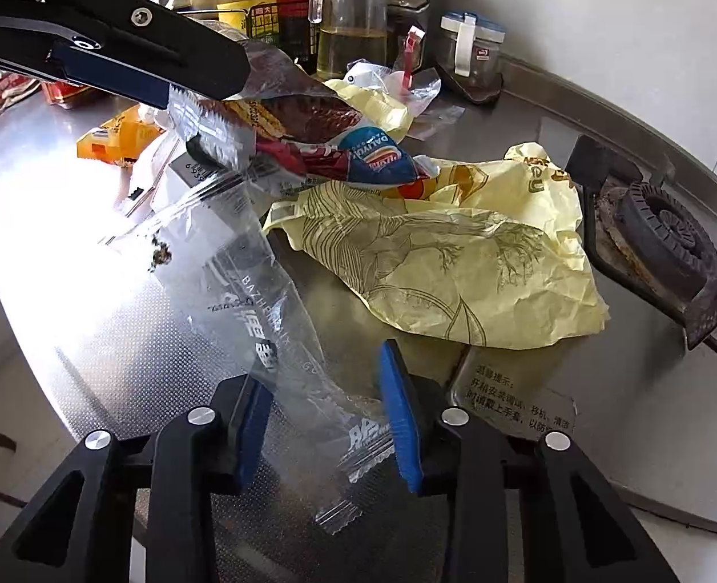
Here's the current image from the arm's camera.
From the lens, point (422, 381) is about 9.9 centimetres away.
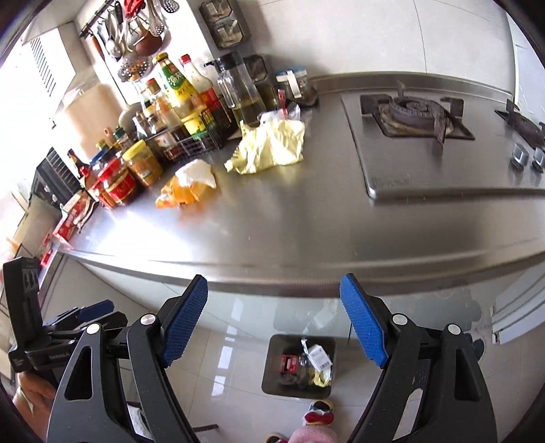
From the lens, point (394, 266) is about 16.5 centimetres away.
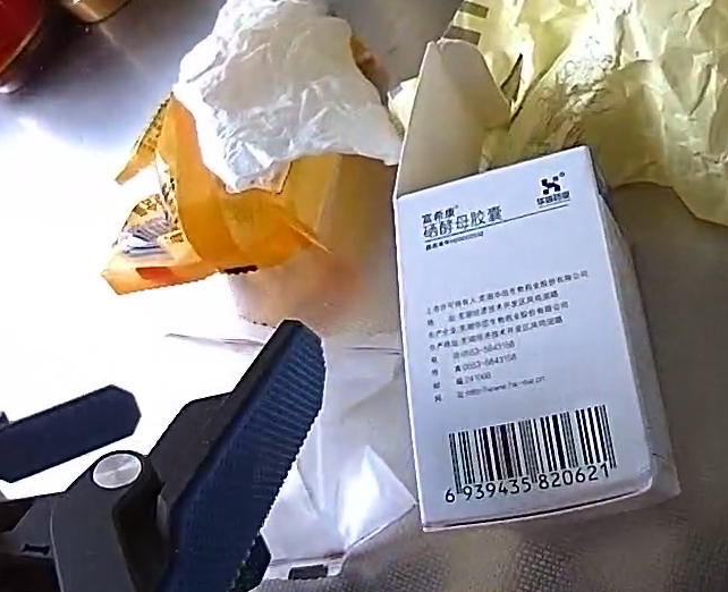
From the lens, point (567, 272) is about 12.5 centimetres away.
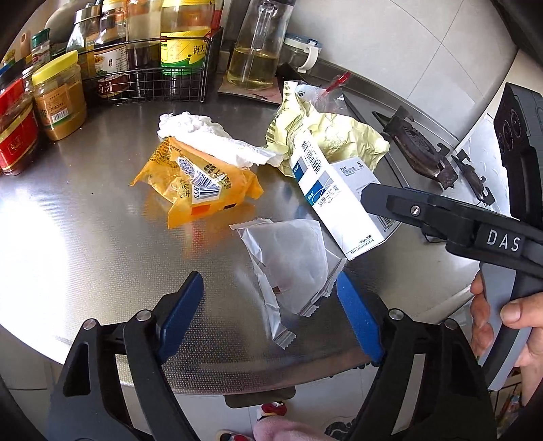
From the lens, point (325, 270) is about 14.3 centimetres away.
